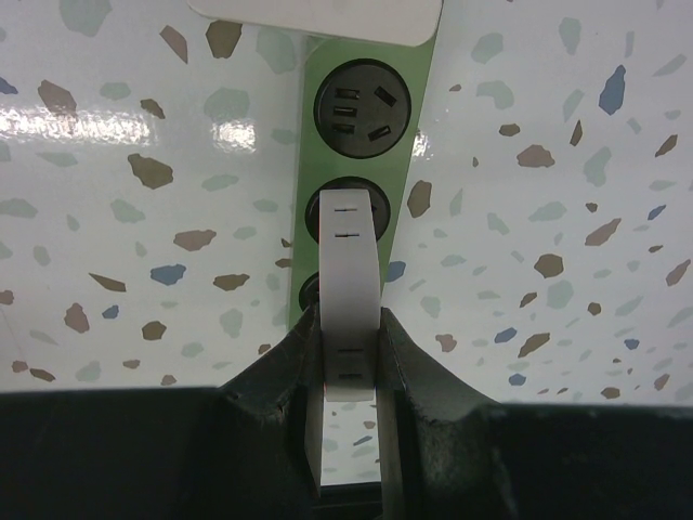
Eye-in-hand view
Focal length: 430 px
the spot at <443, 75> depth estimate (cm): 18.5
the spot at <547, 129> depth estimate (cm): 20.6
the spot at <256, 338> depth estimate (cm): 25.6
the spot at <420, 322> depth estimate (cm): 26.7
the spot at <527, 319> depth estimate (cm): 27.9
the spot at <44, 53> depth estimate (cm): 16.0
